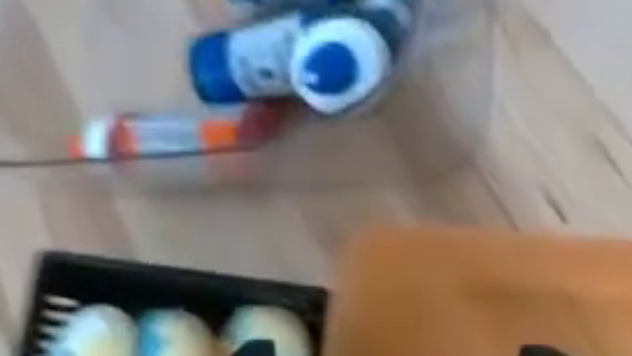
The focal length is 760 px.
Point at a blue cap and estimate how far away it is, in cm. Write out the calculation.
Position in the image: (217, 87)
Edges: (204, 35), (221, 102)
Size in the image = sqrt((221 - 204)^2 + (102 - 35)^2) = 69 px
True size: about 3.1 cm
Depth = focal length * true size / size in the image = 760 * 3.1 / 69 = 34.1 cm
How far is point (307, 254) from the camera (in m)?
0.343
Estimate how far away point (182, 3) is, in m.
0.406
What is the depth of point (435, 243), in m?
0.285
